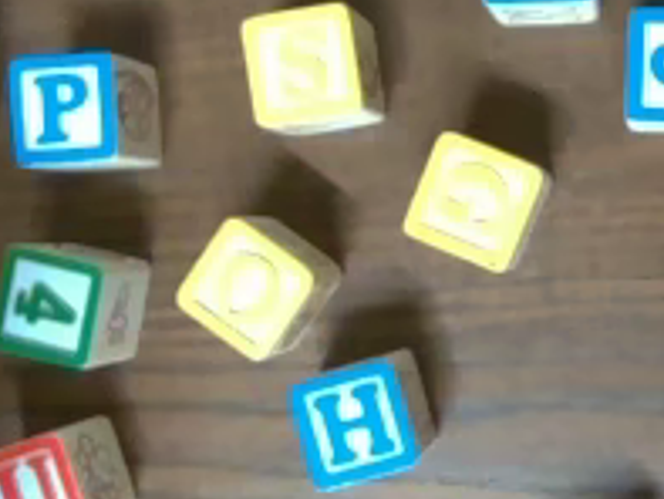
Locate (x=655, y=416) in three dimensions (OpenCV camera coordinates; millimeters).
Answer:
(95, 49, 309)

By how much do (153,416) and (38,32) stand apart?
0.123m

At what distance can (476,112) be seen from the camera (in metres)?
0.323

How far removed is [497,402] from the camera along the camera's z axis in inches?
12.69

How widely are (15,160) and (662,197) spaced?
19.9cm

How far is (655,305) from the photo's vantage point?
1.012ft

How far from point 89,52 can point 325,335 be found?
0.103 metres

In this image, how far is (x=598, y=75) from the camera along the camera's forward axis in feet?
1.026

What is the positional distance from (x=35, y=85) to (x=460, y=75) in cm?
11.8

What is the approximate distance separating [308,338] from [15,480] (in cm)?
9.0

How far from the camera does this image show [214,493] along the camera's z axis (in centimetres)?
34.8

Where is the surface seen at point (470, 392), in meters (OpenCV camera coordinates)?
(0.042, 0.043, 0.324)

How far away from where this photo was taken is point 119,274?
334 mm

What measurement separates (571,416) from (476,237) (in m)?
0.065

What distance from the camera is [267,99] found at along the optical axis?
1.017ft

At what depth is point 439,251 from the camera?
327 millimetres

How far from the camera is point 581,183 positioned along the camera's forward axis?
1.031ft

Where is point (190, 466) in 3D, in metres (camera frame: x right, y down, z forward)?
(-0.041, 0.067, 0.350)
